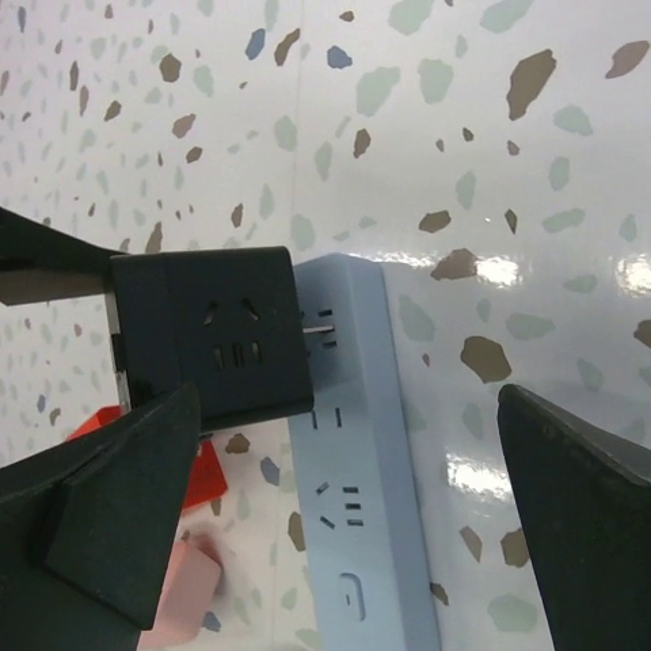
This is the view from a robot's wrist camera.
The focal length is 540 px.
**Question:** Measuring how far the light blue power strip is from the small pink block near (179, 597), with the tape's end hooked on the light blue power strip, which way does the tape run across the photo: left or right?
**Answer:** left

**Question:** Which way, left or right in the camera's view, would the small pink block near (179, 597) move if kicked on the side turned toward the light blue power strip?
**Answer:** left

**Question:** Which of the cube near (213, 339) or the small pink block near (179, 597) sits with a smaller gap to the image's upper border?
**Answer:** the cube

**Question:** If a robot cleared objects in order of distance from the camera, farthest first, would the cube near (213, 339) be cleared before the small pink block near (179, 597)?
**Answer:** no

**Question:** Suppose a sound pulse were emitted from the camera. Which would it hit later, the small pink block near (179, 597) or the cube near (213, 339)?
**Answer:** the small pink block

